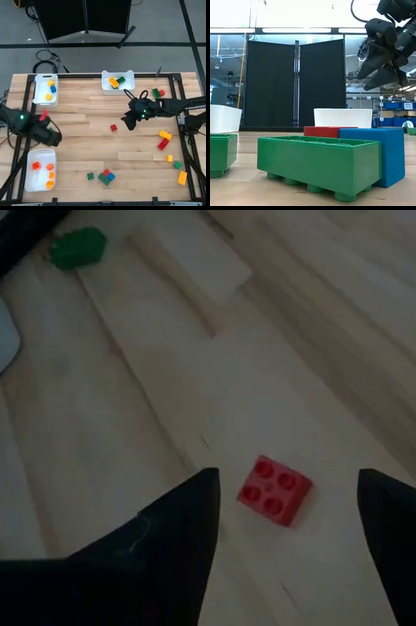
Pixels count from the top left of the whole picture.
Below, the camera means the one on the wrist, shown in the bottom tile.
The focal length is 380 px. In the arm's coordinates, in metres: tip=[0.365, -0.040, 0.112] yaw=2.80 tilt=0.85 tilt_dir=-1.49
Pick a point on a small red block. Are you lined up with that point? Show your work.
Small red block: at (274, 489)
Where the gripper would land if lowered straight down: (367, 527)
Gap right in the picture: about -0.046 m
Gap up in the picture: about 0.022 m
Picture right, in the arm's axes = (cos(yaw), sin(yaw)) = (cos(2.80), sin(2.80)) = (-0.942, 0.335)
Picture up, in the arm's axes = (-sin(yaw), cos(yaw)) = (-0.335, -0.942)
Move = gap right * picture right + gap up * picture up = -0.046 * (-0.942, 0.335) + 0.022 * (-0.335, -0.942) = (0.036, -0.036) m
Target = tip + move = (0.365, -0.040) + (0.036, -0.036) = (0.401, -0.076) m
Length of the move = sqrt(0.036^2 + (-0.036)^2) = 0.051 m
Lined up (within 0.02 m)? 0.051 >= 0.02, so no
